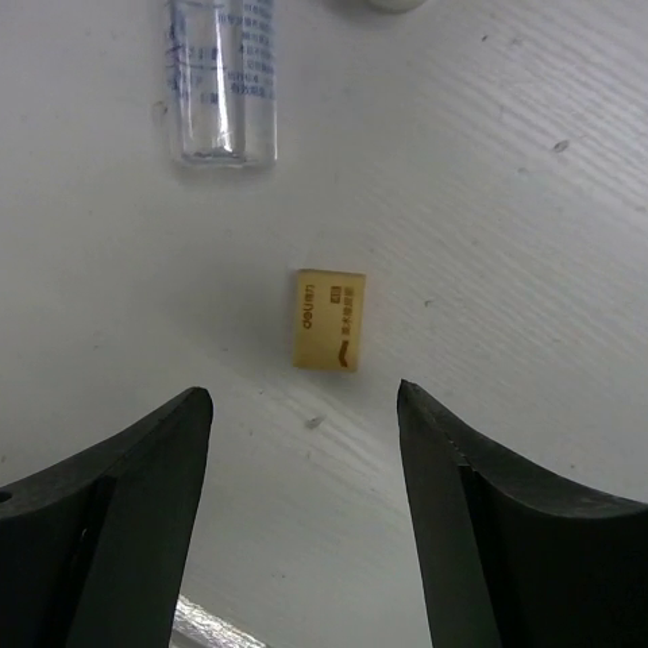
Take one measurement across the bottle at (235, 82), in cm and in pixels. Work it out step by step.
Physical size ~ 3.0 cm
Opposite edges: (172, 83), (273, 82)
Size in pixels = sqrt((273 - 172)**2 + (83 - 82)**2) = 101 px
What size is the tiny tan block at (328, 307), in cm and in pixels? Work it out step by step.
Physical size ~ 3.2 cm
Opposite edges: (325, 368), (331, 271)
Size in pixels = sqrt((331 - 325)**2 + (368 - 271)**2) = 97 px
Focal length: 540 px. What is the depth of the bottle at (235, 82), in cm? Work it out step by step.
Distance from the camera = focal length * physical size / size in pixels = 540 * 3.0 / 101 = 16.0 cm
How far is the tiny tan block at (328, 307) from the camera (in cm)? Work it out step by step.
Distance from the camera = focal length * physical size / size in pixels = 540 * 3.2 / 97 = 17.8 cm
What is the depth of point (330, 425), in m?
0.19
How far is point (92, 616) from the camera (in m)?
0.07
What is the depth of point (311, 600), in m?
0.21
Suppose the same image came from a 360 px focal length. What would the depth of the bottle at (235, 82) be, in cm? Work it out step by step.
Distance from the camera = focal length * physical size / size in pixels = 360 * 3.0 / 101 = 10.7 cm
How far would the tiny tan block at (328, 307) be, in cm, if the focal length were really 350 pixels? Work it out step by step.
Distance from the camera = focal length * physical size / size in pixels = 350 * 3.2 / 97 = 11.5 cm
